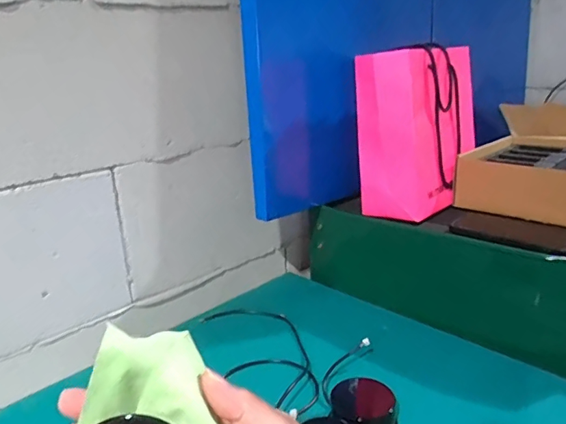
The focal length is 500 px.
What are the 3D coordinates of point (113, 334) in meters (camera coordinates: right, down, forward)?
(-0.088, 0.064, 0.257)

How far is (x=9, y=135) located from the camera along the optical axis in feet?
1.796

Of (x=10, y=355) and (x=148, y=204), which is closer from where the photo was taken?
(x=10, y=355)

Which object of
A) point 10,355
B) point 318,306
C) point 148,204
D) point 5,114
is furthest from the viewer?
point 318,306

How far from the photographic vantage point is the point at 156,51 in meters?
0.649

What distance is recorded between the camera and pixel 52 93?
0.569 meters

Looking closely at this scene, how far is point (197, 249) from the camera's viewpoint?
757mm

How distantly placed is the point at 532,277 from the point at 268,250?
42.4 centimetres

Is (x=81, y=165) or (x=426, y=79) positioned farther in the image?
(x=426, y=79)

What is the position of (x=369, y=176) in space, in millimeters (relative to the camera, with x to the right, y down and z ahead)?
(136, -56, 777)

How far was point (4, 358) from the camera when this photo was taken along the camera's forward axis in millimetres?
590

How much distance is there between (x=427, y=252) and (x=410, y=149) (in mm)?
157

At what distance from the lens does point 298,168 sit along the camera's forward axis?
33.87 inches

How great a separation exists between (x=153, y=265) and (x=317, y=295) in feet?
0.905

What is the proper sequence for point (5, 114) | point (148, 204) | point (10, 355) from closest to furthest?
point (5, 114) → point (10, 355) → point (148, 204)

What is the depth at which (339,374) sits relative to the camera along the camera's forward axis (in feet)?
2.054

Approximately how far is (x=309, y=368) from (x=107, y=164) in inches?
14.51

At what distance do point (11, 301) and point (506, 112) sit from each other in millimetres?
958

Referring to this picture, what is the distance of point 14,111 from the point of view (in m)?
0.545

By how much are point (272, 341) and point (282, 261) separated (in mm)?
236

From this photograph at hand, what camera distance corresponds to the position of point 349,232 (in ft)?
2.705

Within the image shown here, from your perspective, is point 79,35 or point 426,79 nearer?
point 79,35

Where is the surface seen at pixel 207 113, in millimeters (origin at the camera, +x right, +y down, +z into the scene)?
(-111, -146, 733)
